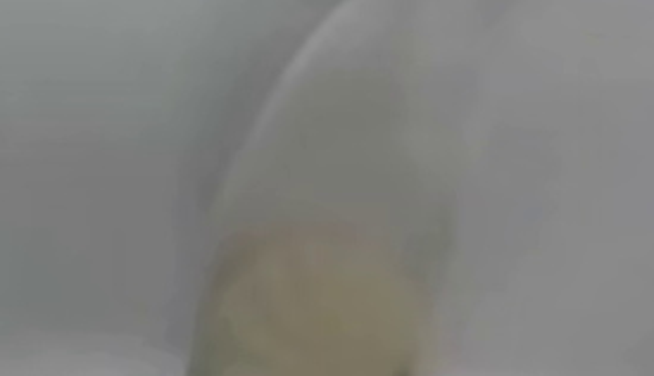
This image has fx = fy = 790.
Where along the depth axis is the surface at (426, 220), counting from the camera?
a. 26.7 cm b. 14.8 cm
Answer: a
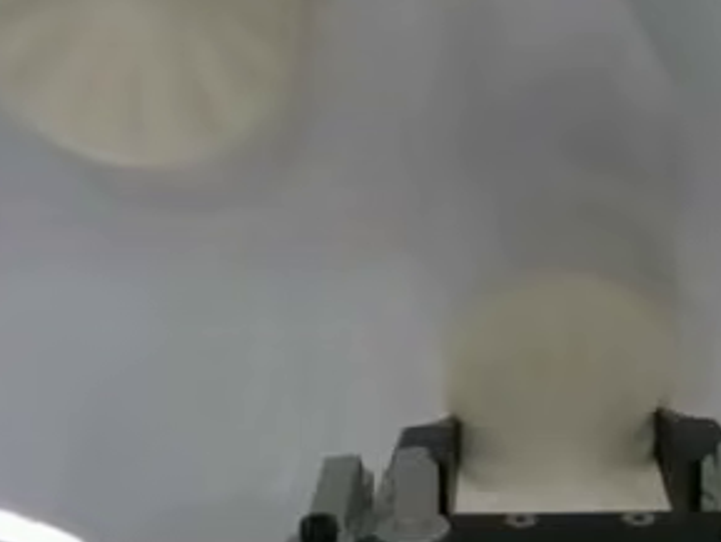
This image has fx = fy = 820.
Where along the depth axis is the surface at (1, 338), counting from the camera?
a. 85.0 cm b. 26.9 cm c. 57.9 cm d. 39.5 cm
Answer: b
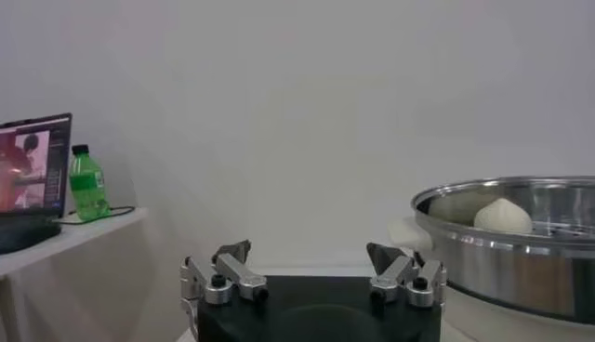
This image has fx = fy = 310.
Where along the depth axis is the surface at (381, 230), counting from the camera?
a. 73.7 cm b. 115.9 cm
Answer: a
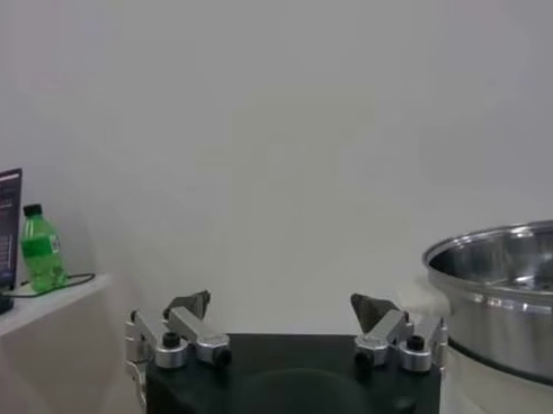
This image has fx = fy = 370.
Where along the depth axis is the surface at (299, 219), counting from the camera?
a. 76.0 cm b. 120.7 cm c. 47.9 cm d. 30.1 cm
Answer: a
